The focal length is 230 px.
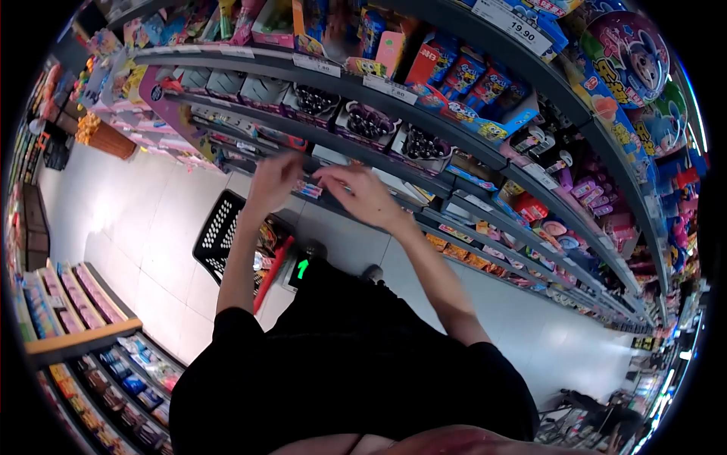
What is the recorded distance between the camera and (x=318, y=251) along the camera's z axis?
144.6 cm

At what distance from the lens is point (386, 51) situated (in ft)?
0.934

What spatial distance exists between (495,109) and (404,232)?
319 millimetres

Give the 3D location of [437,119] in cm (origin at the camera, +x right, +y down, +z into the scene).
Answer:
(15.1, -21.1, 40.5)

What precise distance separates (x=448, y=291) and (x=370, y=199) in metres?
0.198

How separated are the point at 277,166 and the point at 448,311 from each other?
0.388 metres

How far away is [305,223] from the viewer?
143.9 centimetres

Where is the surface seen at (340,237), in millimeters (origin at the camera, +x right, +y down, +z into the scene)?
(-128, 66, 1477)

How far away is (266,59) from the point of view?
36.5cm

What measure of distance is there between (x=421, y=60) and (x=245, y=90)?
53.7 cm

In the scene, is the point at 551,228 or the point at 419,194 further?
the point at 419,194

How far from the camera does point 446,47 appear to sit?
26.6 cm

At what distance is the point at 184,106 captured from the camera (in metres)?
0.744

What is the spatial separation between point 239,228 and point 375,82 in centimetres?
34.4

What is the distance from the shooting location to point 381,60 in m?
0.307

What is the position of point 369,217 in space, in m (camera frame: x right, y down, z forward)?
(0.013, -0.015, 0.356)

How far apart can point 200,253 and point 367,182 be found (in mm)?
1018

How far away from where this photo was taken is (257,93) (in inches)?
23.30

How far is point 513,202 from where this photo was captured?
683 millimetres
